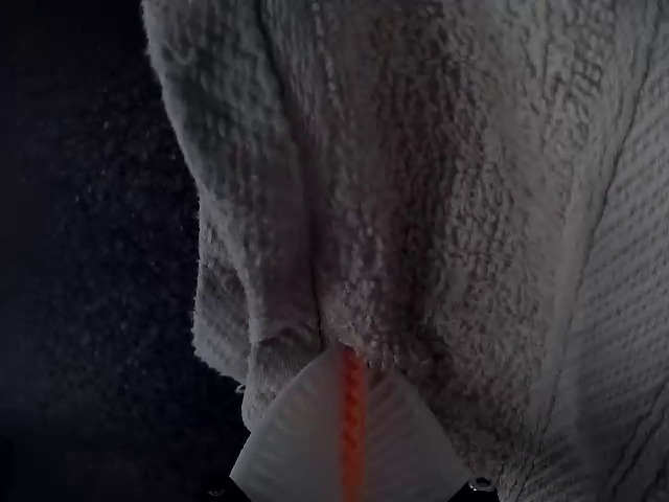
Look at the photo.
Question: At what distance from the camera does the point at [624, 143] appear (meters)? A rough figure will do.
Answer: roughly 0.10 m

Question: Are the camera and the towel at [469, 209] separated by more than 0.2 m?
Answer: no

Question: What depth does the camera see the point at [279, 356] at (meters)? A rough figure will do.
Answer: roughly 0.14 m

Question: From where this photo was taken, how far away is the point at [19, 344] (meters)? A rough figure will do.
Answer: roughly 0.28 m

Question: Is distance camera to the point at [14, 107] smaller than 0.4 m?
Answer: yes

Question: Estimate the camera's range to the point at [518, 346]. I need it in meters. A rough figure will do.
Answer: roughly 0.12 m

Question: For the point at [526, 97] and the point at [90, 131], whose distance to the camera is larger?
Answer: the point at [90, 131]

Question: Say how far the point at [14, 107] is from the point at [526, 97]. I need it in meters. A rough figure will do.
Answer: roughly 0.27 m

